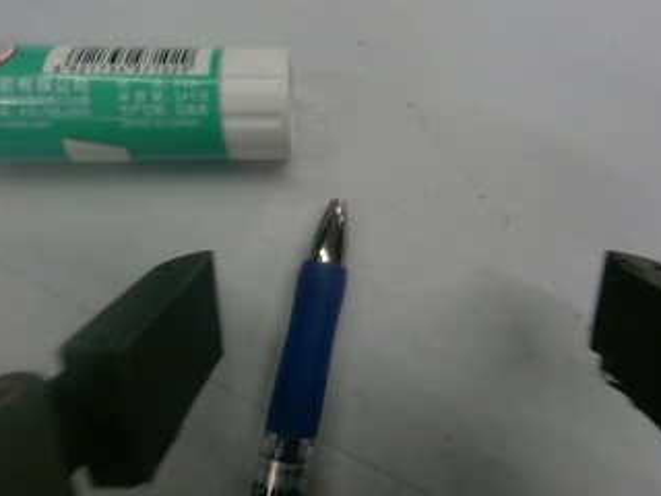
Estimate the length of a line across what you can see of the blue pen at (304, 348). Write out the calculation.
Real size: about 1.1 cm
Endpoints: (285, 345), (332, 353)
Size in pixels = sqrt((332 - 285)^2 + (353 - 345)^2) = 48 px
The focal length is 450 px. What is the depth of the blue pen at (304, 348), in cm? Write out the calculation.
Distance = focal length * real size / size in pixels = 450 * 1.1 / 48 = 10.3 cm
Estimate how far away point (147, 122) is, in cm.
9.4
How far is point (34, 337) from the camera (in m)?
0.105
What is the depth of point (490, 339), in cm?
11.6
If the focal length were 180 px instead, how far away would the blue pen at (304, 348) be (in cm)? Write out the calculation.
Distance = focal length * real size / size in pixels = 180 * 1.1 / 48 = 4.1 cm
